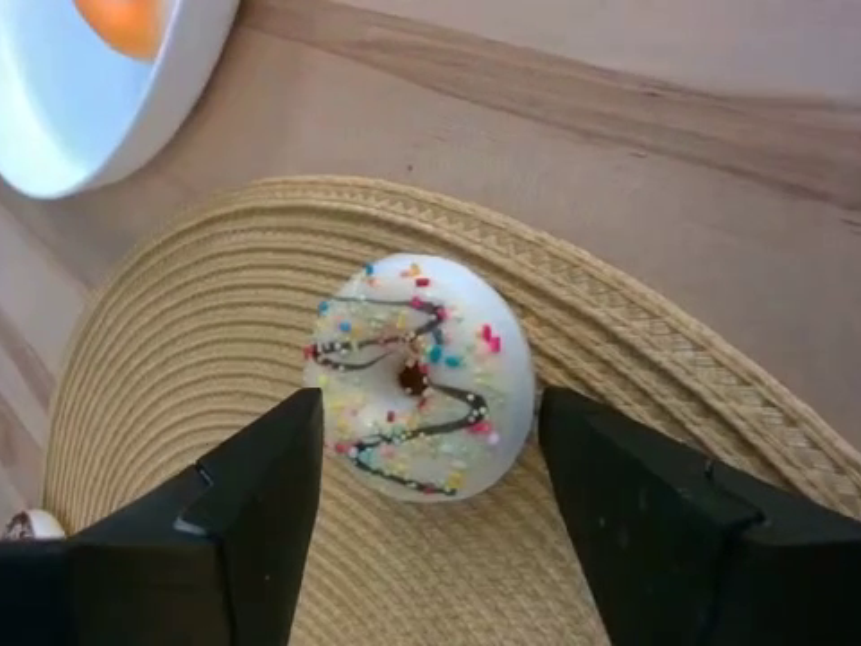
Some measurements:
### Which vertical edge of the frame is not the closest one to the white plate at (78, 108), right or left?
right

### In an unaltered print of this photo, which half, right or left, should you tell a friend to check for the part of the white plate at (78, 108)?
left

